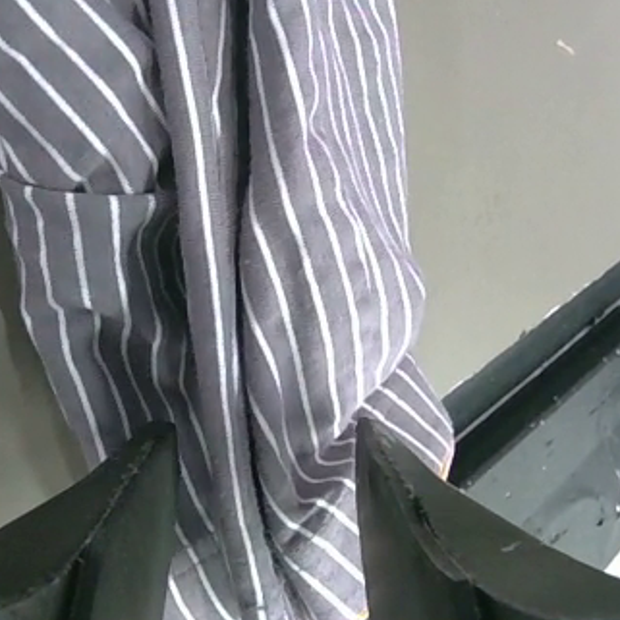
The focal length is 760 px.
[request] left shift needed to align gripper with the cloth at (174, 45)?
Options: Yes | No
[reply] Yes
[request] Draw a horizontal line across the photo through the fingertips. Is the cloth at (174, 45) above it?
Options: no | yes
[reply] yes
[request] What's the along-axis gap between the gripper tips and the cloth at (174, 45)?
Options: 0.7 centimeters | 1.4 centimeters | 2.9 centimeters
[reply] 2.9 centimeters
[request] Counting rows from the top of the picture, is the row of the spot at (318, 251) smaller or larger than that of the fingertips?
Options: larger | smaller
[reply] smaller
